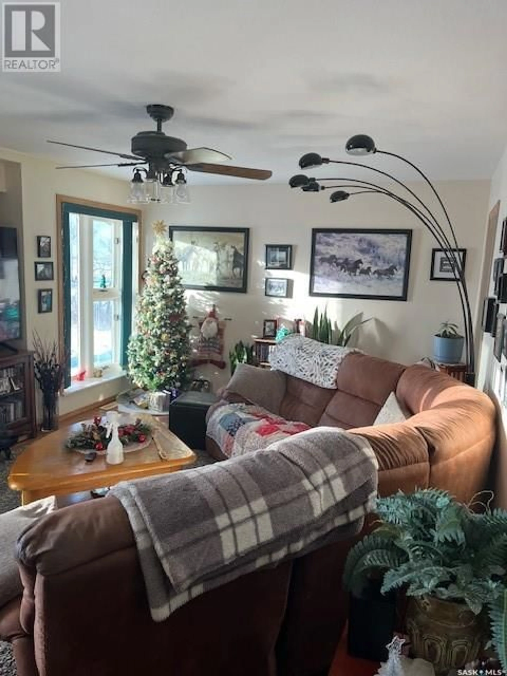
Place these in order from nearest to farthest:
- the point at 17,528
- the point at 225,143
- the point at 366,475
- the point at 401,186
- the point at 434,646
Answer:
the point at 434,646
the point at 366,475
the point at 17,528
the point at 225,143
the point at 401,186

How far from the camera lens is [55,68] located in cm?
209

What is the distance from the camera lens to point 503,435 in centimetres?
217

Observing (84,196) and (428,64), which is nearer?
(428,64)

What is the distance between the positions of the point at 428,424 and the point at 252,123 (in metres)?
1.98

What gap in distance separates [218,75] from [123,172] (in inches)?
118

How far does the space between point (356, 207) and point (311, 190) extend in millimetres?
1626

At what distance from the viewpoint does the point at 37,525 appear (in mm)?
1136

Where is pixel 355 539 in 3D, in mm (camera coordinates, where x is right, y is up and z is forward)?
(338, -670, 1605)

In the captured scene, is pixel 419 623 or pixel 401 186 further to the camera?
pixel 401 186

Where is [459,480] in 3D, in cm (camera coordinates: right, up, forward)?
(85, -59, 199)

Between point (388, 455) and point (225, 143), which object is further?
point (225, 143)

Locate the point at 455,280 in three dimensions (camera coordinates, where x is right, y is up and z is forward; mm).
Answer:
(1879, 538, 4492)

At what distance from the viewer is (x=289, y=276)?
17.2 feet

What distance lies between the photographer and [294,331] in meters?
5.20

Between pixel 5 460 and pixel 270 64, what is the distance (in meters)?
3.38

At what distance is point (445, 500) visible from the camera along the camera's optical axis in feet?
3.92

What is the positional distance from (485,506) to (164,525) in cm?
131

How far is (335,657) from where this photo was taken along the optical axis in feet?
4.42

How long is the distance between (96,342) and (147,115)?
322cm

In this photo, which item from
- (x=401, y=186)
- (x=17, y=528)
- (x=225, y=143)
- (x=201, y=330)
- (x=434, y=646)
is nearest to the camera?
(x=434, y=646)

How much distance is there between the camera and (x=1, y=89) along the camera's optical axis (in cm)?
237

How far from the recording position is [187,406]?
409 cm
